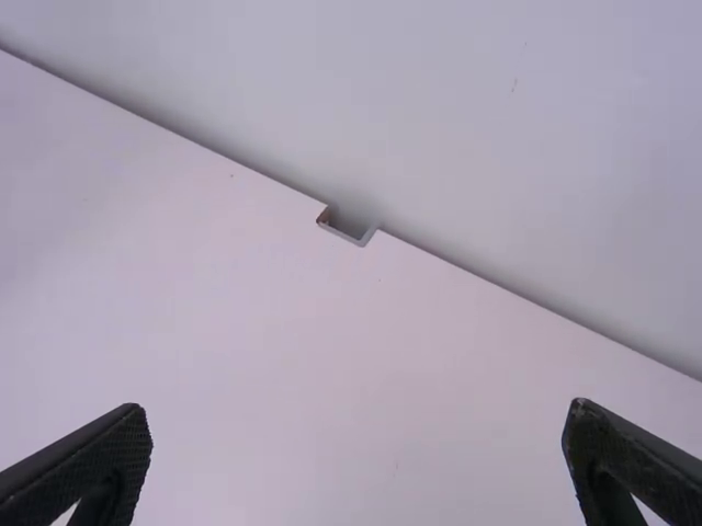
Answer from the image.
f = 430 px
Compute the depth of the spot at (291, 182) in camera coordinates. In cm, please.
54.0 cm

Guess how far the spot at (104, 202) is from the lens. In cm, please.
49.1 cm

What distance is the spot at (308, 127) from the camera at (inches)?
18.0 in

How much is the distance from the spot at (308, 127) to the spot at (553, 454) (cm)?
38.8 cm

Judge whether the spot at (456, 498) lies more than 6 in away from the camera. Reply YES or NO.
YES

